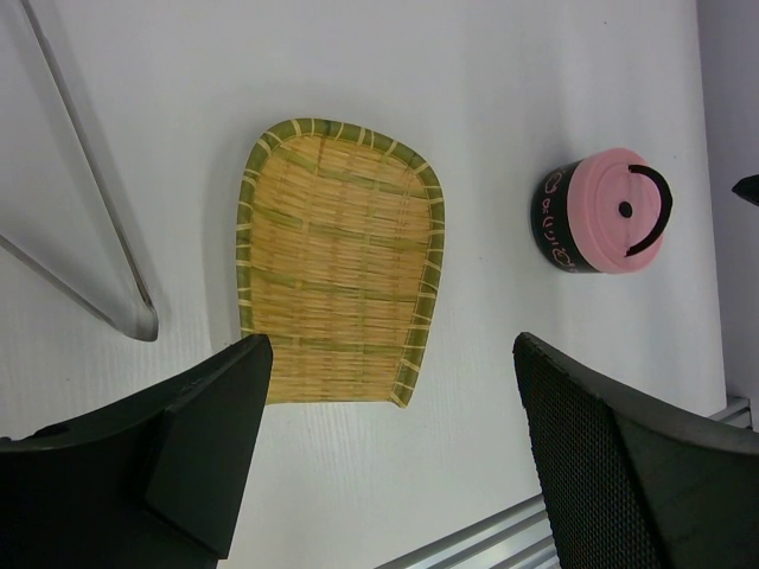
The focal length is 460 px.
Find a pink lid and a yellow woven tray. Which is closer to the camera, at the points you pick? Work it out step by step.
Pink lid: at (612, 202), depth ≈ 44.1 cm
Yellow woven tray: at (340, 222), depth ≈ 37.0 cm
Compare the depths: 37.0 < 44.1
Closer to the camera: yellow woven tray
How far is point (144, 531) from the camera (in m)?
0.077
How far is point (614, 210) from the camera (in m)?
0.441
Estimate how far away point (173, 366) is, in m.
0.313
